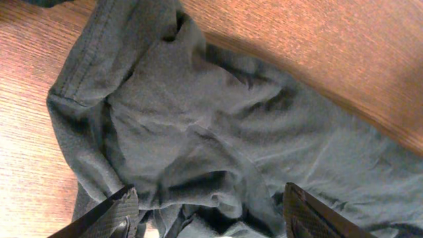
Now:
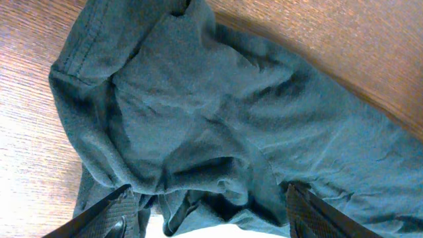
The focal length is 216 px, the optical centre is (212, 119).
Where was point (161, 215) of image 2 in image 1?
[156, 230]
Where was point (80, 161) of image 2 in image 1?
[76, 178]
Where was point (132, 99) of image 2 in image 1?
[127, 119]
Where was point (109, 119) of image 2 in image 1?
[104, 138]
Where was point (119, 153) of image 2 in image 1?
[115, 170]
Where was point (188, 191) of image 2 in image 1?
[183, 205]
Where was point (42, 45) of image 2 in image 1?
[40, 67]
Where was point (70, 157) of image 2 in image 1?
[66, 174]
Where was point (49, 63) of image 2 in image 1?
[47, 84]
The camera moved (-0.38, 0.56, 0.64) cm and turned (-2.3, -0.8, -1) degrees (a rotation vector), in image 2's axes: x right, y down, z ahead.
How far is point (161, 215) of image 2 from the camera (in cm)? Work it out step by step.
Same point in image 1: (156, 230)
Lens distortion: small
Corrected for the turn = (156, 230) rotated by (2.3, 0.8, 1) degrees = (158, 218)
Shift in x = 158 - 161 = -3 px, too small to triangulate
Depth by eye ~ 19.9 cm
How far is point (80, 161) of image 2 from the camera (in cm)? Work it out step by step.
Same point in image 1: (76, 178)
Lens distortion: small
Corrected for the turn = (76, 178) rotated by (2.3, 0.8, 1) degrees = (81, 166)
Shift in y = 166 - 161 = 5 px, too small to triangulate
Depth by eye ~ 16.8 cm
